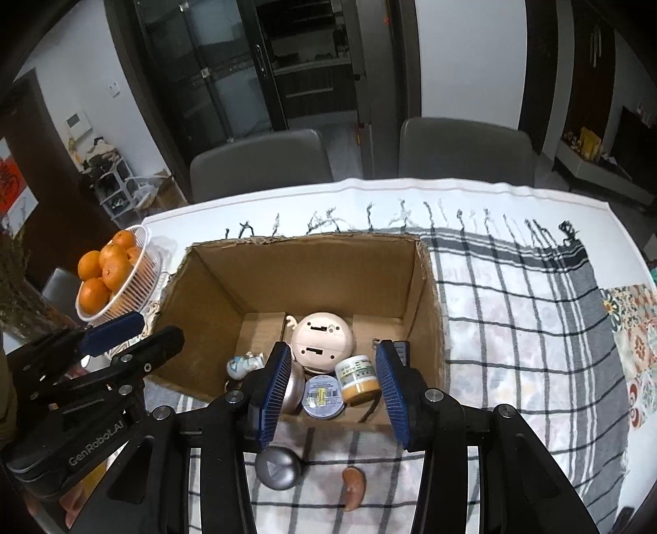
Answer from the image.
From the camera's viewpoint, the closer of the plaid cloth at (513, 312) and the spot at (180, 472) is the spot at (180, 472).
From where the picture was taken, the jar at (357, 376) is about 9 inches away.
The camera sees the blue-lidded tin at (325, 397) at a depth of 10 inches.
